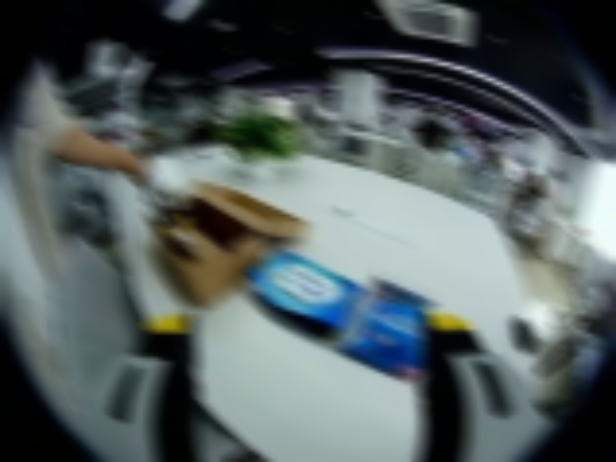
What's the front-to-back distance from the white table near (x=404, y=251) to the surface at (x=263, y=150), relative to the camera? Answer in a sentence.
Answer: The surface at (x=263, y=150) is more remote from the camera than the white table near (x=404, y=251) by 25.8 centimeters.
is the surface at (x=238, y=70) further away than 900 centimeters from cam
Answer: no
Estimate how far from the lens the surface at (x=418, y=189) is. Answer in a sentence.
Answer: Measured from the camera, the surface at (x=418, y=189) is 92.4 centimeters away.
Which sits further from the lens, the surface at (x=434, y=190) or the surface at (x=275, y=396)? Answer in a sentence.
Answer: In this photo, of the surface at (x=275, y=396) and the surface at (x=434, y=190), the more distant one is the surface at (x=434, y=190).
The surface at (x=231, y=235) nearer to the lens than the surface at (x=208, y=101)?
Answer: yes
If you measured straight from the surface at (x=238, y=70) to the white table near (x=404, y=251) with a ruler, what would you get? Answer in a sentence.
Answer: The segment joining the surface at (x=238, y=70) and the white table near (x=404, y=251) has a length of 658.1 centimeters.
